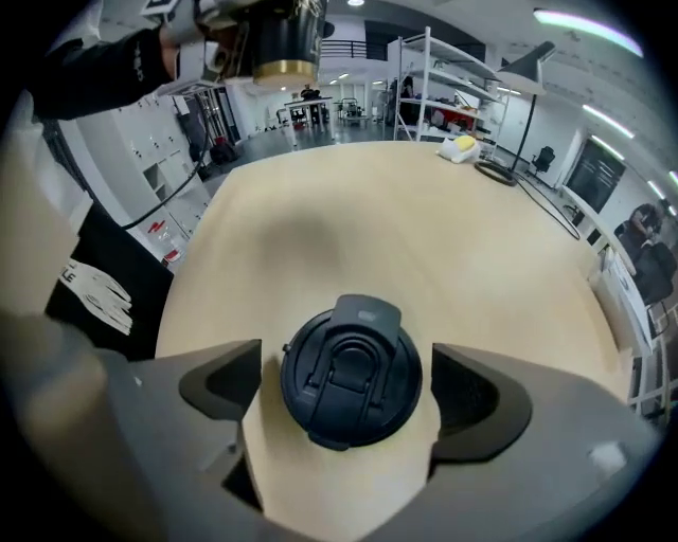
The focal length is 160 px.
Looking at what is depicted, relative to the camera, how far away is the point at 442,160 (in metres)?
0.376

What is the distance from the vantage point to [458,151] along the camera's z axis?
35.0 cm

